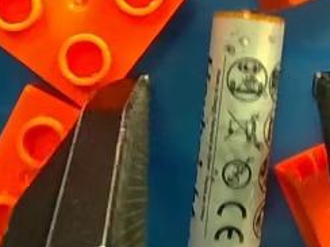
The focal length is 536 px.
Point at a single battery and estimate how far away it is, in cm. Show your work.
Location: (238, 138)
Opposite edges: (200, 136), (270, 144)
Apparent size = sqrt((270 - 200)^2 + (144 - 136)^2) = 70 px
Real size: about 1.3 cm
Depth = focal length * real size / apparent size = 536 * 1.3 / 70 = 10.0 cm
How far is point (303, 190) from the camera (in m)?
0.107
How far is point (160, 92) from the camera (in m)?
0.114
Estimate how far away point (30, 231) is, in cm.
6.5
